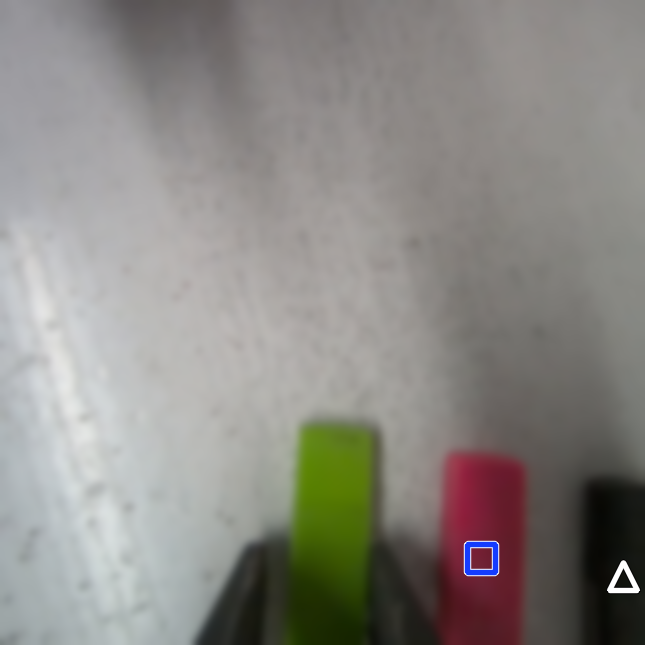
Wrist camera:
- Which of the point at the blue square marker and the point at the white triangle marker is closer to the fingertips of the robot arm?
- the point at the blue square marker
